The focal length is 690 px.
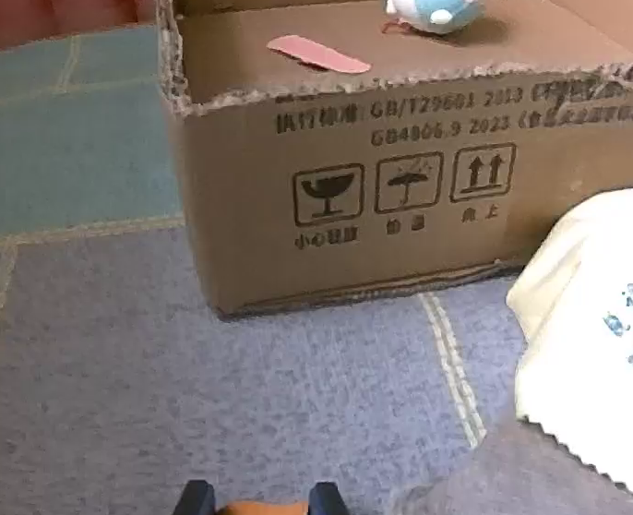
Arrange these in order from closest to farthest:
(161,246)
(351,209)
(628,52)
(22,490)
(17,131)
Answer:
(22,490) → (351,209) → (161,246) → (17,131) → (628,52)

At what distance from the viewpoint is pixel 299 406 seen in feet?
0.640

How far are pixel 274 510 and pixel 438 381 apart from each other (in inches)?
2.81

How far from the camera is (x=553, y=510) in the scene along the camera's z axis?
13.6 cm

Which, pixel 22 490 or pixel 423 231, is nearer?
pixel 22 490

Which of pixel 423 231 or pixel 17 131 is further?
pixel 17 131

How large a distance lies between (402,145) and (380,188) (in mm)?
15

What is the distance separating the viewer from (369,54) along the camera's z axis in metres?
0.343

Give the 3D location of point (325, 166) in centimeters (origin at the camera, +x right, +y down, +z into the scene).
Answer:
(0.3, -2.5, 19.1)

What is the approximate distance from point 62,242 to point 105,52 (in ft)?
0.591

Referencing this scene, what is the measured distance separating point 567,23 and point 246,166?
299mm

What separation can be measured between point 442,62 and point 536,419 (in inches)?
9.12

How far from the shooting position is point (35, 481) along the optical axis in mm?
174

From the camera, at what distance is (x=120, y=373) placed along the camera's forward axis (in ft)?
0.668

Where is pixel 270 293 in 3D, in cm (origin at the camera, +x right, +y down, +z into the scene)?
(-1.4, 1.1, 21.7)

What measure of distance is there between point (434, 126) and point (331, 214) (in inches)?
1.56

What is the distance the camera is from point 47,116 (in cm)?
32.8

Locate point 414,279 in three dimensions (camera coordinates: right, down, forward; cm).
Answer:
(3.3, 0.7, 22.9)

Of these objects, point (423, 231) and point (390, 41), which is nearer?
point (423, 231)

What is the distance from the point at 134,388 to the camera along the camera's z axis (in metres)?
0.199

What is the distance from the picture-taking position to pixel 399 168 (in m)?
0.197

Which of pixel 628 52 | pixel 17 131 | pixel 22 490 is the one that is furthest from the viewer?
pixel 628 52

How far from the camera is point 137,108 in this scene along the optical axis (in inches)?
13.04
